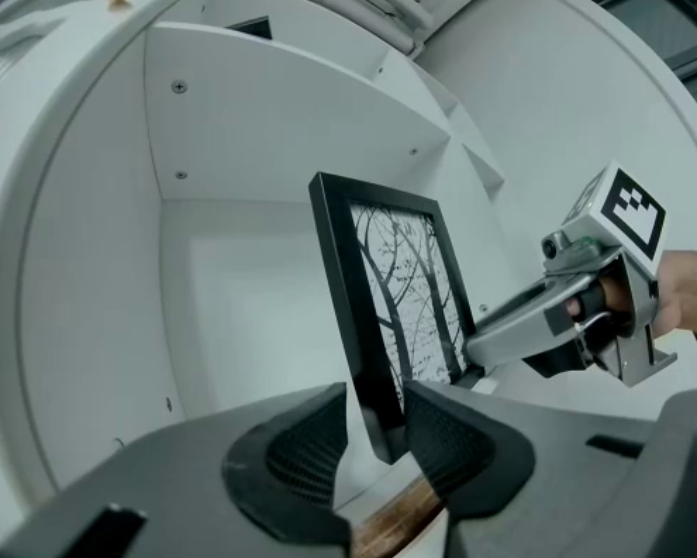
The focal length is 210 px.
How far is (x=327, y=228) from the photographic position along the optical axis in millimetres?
120

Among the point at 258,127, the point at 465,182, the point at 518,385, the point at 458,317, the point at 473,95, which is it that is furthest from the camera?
the point at 473,95

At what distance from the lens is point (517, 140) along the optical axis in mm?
528

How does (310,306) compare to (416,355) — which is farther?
(310,306)

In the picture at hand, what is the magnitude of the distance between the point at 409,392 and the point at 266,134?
28.9 cm

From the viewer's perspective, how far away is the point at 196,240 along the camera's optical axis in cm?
27.7

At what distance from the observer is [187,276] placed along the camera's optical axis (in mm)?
259

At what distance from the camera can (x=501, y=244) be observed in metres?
0.25

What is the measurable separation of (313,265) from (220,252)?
0.480 feet

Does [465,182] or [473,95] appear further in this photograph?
[473,95]

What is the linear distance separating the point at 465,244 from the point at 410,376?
258mm

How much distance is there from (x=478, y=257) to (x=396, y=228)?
213mm

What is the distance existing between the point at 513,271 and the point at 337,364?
11.88 inches

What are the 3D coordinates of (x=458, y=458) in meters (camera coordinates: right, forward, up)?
(0.040, 0.061, -0.071)

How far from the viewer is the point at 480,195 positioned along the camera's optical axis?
26.6 centimetres

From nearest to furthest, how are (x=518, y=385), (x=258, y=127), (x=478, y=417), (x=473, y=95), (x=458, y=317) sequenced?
(x=478, y=417), (x=458, y=317), (x=258, y=127), (x=518, y=385), (x=473, y=95)

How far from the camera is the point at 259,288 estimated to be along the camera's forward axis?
0.31 meters

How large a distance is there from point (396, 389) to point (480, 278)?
0.25 m

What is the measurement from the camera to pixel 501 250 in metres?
0.25

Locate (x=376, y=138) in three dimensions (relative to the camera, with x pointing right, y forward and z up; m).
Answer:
(0.035, 0.264, 0.197)

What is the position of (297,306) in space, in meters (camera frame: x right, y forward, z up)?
(-0.079, 0.329, -0.042)

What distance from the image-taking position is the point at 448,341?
12.9 cm

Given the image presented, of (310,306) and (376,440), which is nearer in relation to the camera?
(376,440)
